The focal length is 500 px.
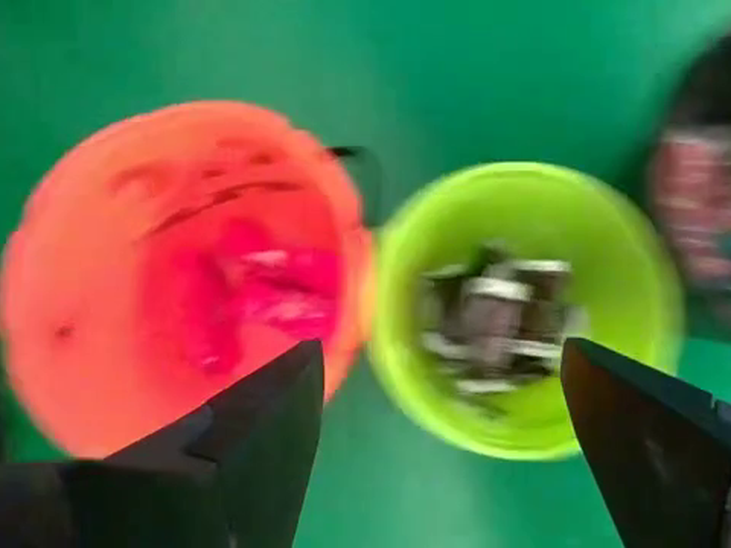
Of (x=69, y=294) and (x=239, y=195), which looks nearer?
(x=69, y=294)

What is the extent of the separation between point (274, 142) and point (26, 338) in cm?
15.4

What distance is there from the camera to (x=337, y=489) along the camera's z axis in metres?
0.349

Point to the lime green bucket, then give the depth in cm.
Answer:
(526, 306), 31.3 cm

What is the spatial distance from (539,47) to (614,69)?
0.059 m

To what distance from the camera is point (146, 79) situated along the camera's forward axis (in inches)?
16.23

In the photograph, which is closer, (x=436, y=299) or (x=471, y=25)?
(x=436, y=299)

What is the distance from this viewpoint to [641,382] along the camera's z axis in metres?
0.078

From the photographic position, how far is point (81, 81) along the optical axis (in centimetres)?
42.0

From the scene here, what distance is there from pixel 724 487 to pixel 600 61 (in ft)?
1.267

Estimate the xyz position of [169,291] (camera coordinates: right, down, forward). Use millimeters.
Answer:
(-136, 12, 356)

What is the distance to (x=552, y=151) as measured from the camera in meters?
0.361

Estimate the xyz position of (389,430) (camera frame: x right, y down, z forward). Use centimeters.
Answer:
(1.7, 11.0, 35.0)

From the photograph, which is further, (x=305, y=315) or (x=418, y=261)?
(x=305, y=315)

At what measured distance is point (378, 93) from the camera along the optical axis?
38.5 cm

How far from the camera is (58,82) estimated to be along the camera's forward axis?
42.3cm

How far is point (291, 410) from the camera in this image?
3.29 inches

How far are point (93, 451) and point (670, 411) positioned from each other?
24.3 centimetres
